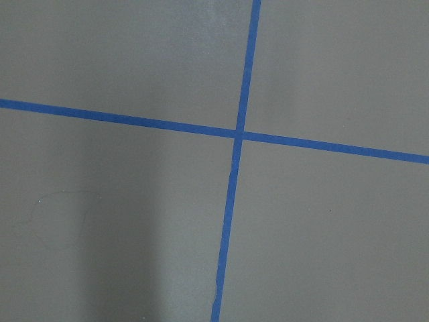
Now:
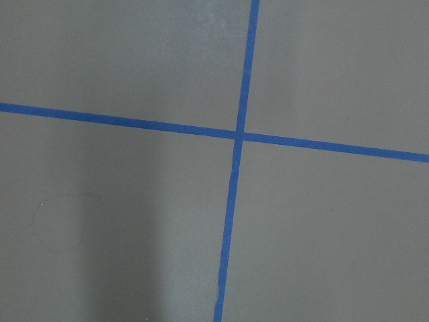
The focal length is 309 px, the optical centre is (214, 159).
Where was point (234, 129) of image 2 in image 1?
[234, 128]
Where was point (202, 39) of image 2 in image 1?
[203, 37]
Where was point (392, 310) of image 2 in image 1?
[390, 312]
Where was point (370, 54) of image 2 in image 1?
[371, 54]
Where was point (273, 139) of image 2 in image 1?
[273, 138]
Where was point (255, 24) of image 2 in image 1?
[256, 23]
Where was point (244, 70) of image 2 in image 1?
[245, 69]
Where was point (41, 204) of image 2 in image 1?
[39, 201]
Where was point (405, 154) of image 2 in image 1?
[405, 155]
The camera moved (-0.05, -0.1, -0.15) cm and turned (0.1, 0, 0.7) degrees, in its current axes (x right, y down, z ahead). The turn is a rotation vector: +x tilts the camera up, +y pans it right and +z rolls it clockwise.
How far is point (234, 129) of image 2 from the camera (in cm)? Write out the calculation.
In image 1: (234, 128)
Lens distortion: small
Without the rotation = (234, 128) rotated by (-0.1, 0, -0.7) degrees = (234, 128)
Disparity in y = 128 − 129 = -1 px, too small to triangulate
Depth ≈ 37.9 cm
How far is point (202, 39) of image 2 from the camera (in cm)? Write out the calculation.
In image 1: (203, 37)
Lens distortion: small
Without the rotation = (203, 37) rotated by (-0.1, 0, -0.7) degrees = (202, 38)
Disparity in y = 38 − 39 = -1 px, too small to triangulate
Depth ≈ 37.4 cm
